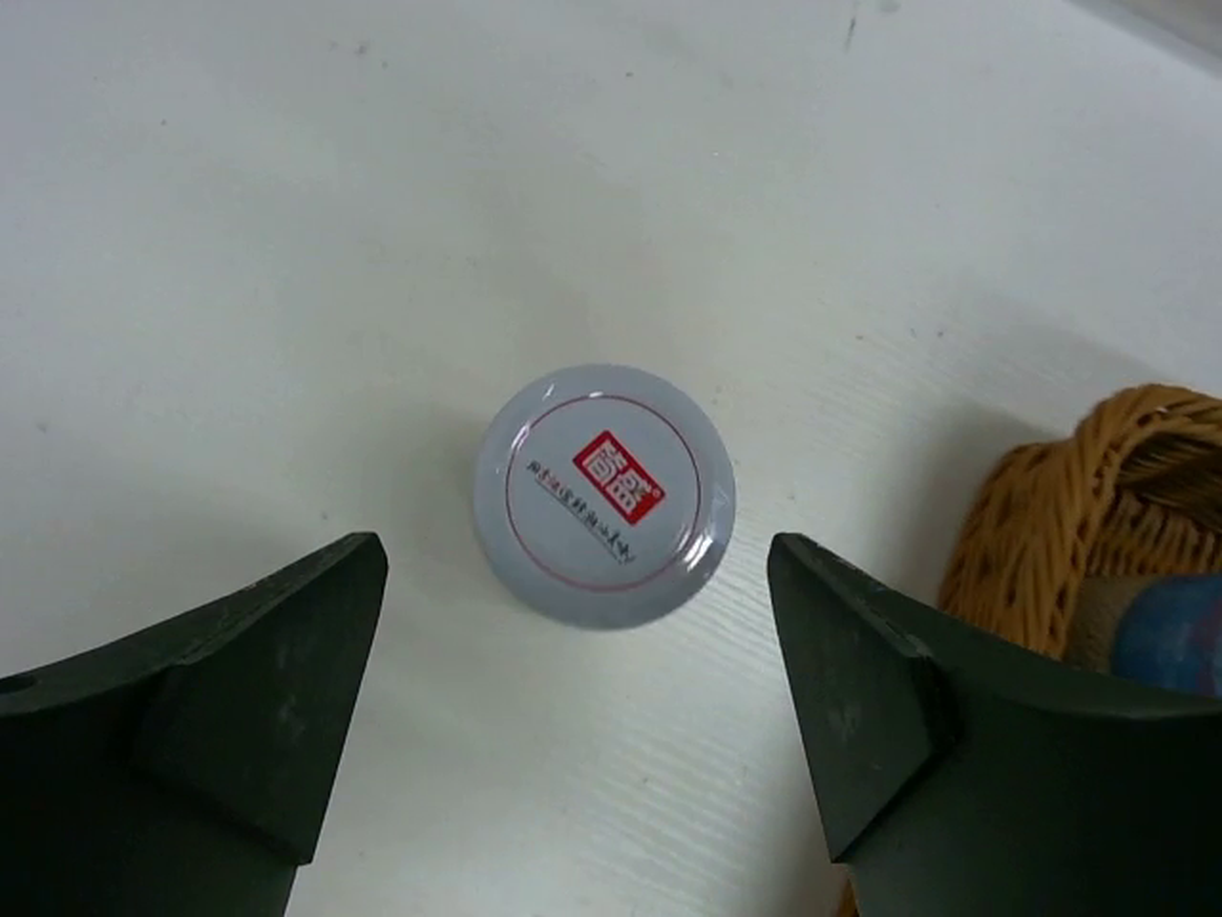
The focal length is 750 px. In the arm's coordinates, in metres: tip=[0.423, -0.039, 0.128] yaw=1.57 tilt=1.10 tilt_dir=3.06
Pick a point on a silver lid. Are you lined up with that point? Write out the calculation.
Silver lid: at (604, 476)
Where the gripper would land if it went straight down: (564, 559)
Offset right in the image ≈ 0.008 m
Offset up in the image ≈ 0.019 m
Image right, in the arm's axes = (cos(yaw), sin(yaw)) = (cos(1.57), sin(1.57)) = (0.001, 1.000)
Image up, in the arm's axes = (-sin(yaw), cos(yaw)) = (-1.000, 0.001)
Move = offset right · image right + offset up · image up = 0.008 · (0.001, 1.000) + 0.019 · (-1.000, 0.001) = (-0.019, 0.008) m
Goal = tip + move = (0.423, -0.039) + (-0.019, 0.008) = (0.404, -0.031) m
Distance to move = √((-0.019)² + 0.008²) = 0.021 m
Lined up (within 0.02 m)? 0.021 ≥ 0.02, so no
